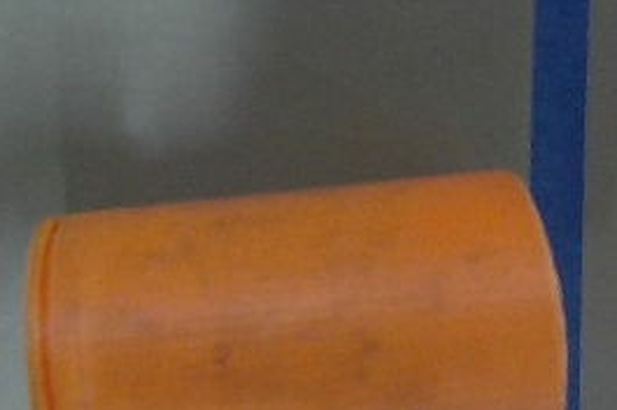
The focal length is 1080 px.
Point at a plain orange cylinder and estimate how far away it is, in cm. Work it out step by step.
Pixel: (371, 322)
Endpoints: (28, 357), (559, 306)
Size in the image = √((559 − 28)² + (357 − 306)²) = 533 px
Real size ≈ 7.9 cm
Distance = focal length × real size ÷ size in the image = 1080 × 7.9 ÷ 533 = 16.0 cm
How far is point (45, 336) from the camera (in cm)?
16.2
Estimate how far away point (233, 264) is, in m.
0.16
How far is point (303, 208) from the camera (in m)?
0.17
